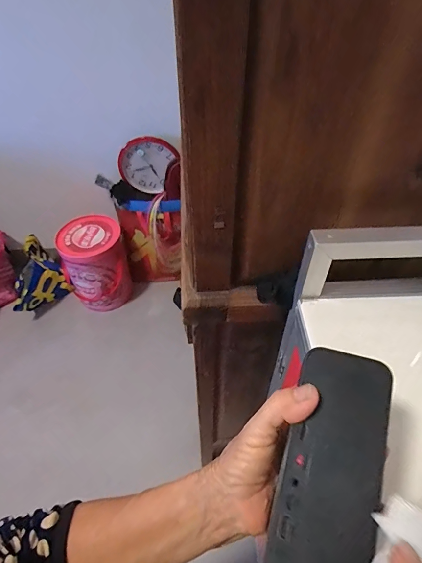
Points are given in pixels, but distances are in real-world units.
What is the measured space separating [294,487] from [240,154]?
293 mm

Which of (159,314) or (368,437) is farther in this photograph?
(159,314)

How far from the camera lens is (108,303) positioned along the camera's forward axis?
1611 mm

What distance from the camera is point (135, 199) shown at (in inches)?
59.97

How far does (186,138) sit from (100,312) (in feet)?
4.858

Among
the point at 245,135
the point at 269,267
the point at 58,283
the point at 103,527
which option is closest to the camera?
the point at 103,527

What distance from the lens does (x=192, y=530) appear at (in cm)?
25.8

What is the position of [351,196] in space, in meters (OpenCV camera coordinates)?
(0.160, -0.096, 0.408)

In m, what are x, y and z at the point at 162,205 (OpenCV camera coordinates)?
(-0.198, -0.312, 1.472)

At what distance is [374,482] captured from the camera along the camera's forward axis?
22.3 cm

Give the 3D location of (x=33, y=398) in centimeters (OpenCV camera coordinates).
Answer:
(-91.7, 60.3, 185.6)

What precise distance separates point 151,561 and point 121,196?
1.379 meters

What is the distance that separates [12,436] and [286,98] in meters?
2.111

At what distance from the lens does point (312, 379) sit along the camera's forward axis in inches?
10.10

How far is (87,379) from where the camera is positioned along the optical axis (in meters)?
1.863

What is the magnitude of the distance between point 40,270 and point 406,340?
1.552m

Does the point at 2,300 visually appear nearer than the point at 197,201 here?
No

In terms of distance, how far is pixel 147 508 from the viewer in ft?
0.892

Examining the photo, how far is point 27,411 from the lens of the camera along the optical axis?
6.154 ft

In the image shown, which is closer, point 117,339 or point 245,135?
point 245,135

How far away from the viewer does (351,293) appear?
449 millimetres

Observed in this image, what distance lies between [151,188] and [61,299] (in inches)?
26.06

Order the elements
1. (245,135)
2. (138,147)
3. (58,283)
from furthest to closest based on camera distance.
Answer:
1. (58,283)
2. (138,147)
3. (245,135)
